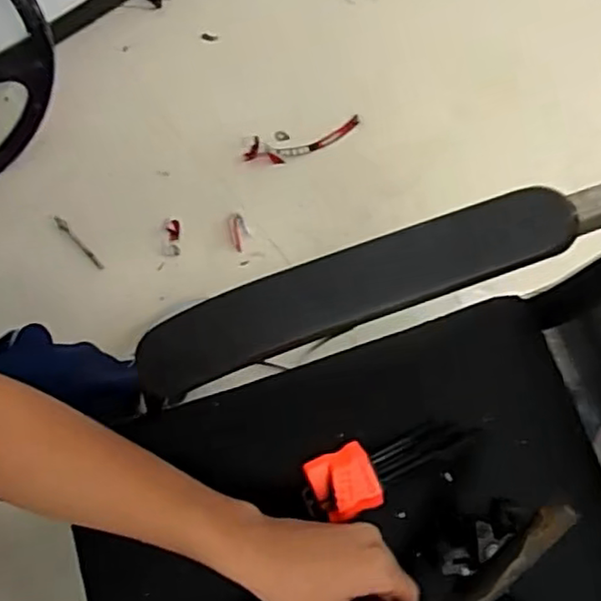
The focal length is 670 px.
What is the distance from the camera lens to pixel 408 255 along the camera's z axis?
393mm

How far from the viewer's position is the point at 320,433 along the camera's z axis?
0.56 m

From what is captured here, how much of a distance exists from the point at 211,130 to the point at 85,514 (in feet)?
2.62

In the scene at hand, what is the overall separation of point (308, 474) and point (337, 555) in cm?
10.3

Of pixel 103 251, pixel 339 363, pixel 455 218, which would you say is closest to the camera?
pixel 455 218

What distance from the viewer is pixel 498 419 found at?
569mm

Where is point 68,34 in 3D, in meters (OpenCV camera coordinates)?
(-0.382, -0.438, 1.101)

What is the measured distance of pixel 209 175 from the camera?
1.10m

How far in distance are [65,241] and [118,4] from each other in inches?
16.72

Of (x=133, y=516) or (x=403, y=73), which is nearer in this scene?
(x=133, y=516)

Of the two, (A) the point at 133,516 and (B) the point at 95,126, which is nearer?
(A) the point at 133,516

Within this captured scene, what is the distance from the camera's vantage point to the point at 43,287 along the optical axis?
1.05 meters

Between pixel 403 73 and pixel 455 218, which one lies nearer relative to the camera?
pixel 455 218

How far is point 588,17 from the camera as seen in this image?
1.15 metres

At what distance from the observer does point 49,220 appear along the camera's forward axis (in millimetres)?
1037

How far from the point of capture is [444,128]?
110.9cm

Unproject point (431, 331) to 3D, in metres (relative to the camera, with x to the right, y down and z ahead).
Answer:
(0.118, 0.028, 0.603)

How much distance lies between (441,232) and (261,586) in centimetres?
25.5

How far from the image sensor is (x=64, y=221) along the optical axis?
3.371 feet

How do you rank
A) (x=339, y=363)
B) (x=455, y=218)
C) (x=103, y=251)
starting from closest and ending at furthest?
1. (x=455, y=218)
2. (x=339, y=363)
3. (x=103, y=251)

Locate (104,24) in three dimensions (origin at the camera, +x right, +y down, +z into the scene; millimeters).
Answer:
(-331, -465, 1127)

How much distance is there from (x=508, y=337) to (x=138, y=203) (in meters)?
0.69

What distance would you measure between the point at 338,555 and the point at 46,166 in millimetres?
842
